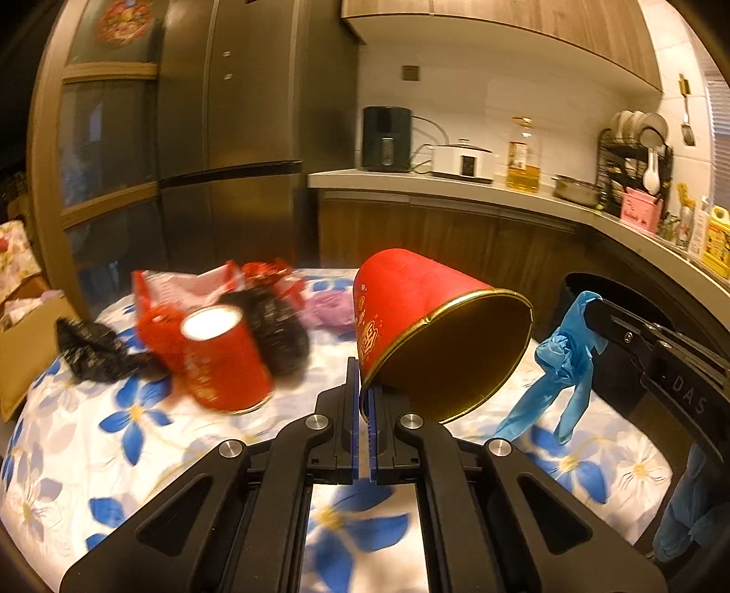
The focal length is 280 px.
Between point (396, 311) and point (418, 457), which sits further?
point (396, 311)

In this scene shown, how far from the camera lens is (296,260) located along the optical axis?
0.948m

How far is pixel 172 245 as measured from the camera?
3.512 feet

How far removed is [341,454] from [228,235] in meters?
1.045

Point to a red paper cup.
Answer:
[429,329]

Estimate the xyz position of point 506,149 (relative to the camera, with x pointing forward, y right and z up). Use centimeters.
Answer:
(114.0, 71.6, 74.8)

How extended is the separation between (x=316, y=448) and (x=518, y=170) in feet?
4.249

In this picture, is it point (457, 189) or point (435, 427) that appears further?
point (457, 189)

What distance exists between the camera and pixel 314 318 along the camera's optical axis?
0.349 m

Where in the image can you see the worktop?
(137,461)

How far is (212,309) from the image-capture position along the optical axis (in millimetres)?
221

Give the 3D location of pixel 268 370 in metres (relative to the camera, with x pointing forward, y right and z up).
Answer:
(0.252, -0.090, -0.069)

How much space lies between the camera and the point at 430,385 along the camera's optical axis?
0.467 feet

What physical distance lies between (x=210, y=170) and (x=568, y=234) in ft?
4.226

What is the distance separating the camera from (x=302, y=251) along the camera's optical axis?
3.174ft

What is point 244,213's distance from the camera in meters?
0.891

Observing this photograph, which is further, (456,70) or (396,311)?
(456,70)

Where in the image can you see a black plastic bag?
(94, 351)

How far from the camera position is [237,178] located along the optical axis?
2.742 ft

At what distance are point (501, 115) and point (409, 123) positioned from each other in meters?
0.505
